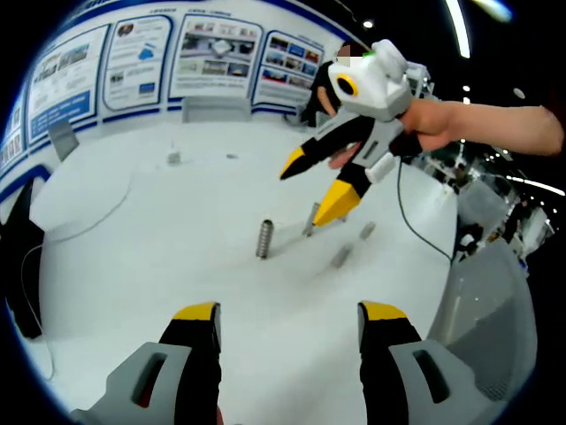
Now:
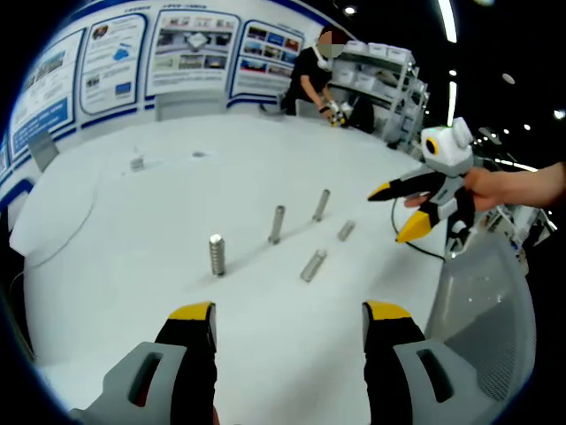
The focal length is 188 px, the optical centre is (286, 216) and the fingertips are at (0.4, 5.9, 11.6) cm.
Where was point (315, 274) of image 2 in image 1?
[341, 266]
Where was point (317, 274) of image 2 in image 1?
[344, 264]
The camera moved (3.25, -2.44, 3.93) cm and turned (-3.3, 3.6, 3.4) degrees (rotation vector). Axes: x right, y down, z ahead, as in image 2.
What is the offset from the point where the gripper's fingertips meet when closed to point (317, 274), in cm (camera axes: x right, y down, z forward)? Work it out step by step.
Same point in image 1: (344, 264)
Lens distortion: small
Without the rotation = (344, 264) rotated by (3.3, -3.6, -3.4) degrees = (333, 249)
Parallax in y = 249 - 274 = -25 px
Pixels from centre = 249 - 216 = 33 px
Depth = (focal length * move down - pixels from centre * move ahead) / parallax = (188 * (-2.44) - 33 * 3.93) / (-25) = (-458.72 - 129.69) / (-25) = -588.41 / (-25) = 23.5 cm
Right of the camera ~ 4.1 cm
Down from the camera ~ 7.6 cm
Offset = (right, down, depth) - fingertips = (4.1, 7.6, 23.5) - (0.4, 5.9, 11.6) = (3.7, 1.7, 11.9) cm
Between the fingers? no
